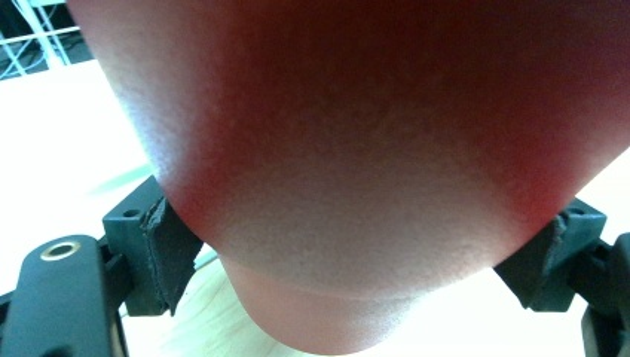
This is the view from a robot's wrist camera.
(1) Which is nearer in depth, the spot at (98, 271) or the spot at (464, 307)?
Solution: It looks like the spot at (98, 271) is nearer.
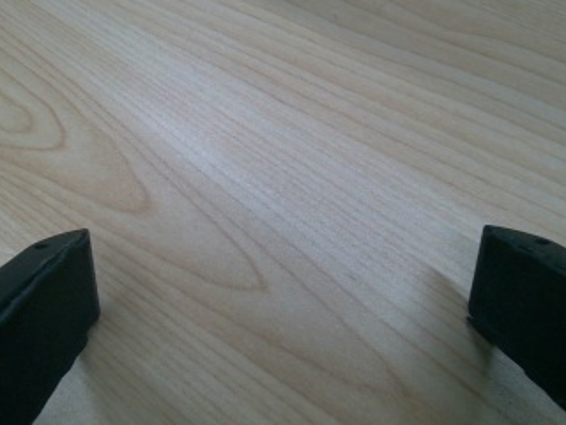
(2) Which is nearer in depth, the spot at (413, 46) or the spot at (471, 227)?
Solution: It looks like the spot at (471, 227) is nearer.
